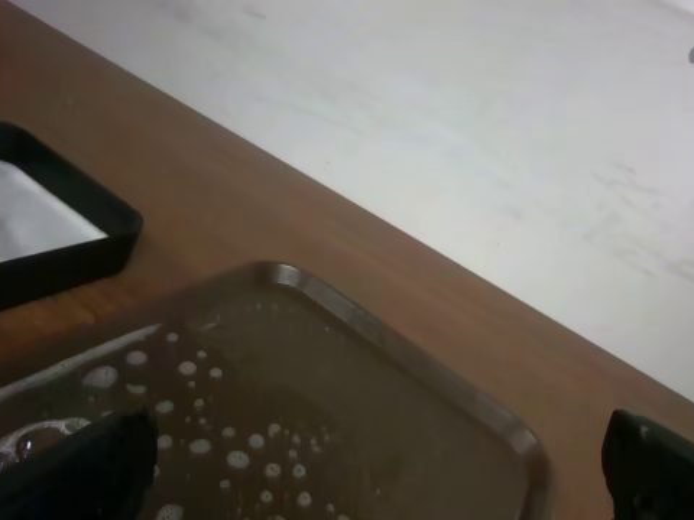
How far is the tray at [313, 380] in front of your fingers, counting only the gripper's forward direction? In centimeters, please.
20.9 centimeters

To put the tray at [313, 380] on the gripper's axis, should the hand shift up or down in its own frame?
Down

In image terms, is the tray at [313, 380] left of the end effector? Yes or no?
Yes

